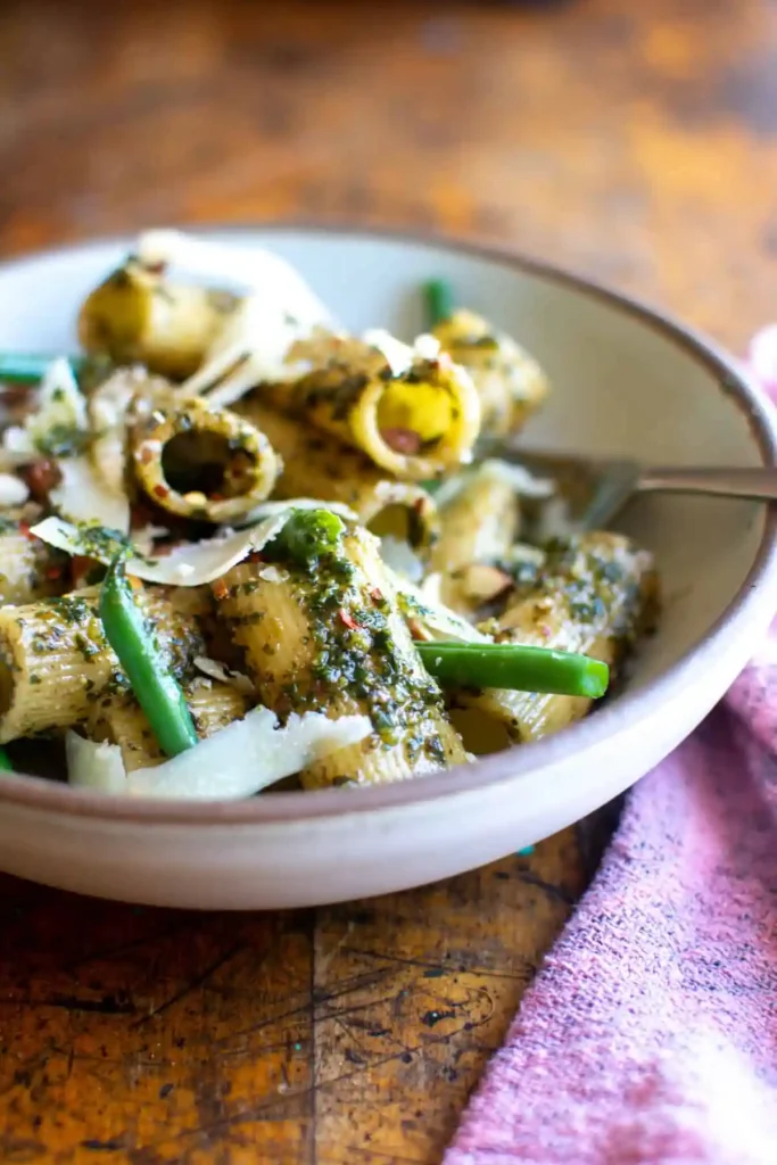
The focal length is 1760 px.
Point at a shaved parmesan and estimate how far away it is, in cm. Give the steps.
Location: (220, 759)
Edges: (69, 782), (371, 730)
Apparent size = √((371 − 69)² + (782 − 730)²) = 306 px
Real size ≈ 5.0 cm
Depth = focal length × real size ÷ apparent size = 1760 × 5.0 ÷ 306 = 28.8 cm
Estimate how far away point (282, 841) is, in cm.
26.7
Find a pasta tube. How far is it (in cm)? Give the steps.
Location: (341, 661)
Edges: (259, 563), (430, 770)
Apparent size = √((430 − 259)² + (770 − 563)²) = 268 px
Real size ≈ 4.6 cm
Depth = focal length × real size ÷ apparent size = 1760 × 4.6 ÷ 268 = 30.2 cm
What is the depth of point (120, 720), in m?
0.30
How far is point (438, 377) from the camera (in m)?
0.34
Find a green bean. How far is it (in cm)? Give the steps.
Location: (145, 663)
Edges: (109, 568), (182, 751)
Apparent size = √((182 − 109)² + (751 − 568)²) = 197 px
Real size ≈ 3.3 cm
Depth = focal length × real size ÷ apparent size = 1760 × 3.3 ÷ 197 = 29.5 cm
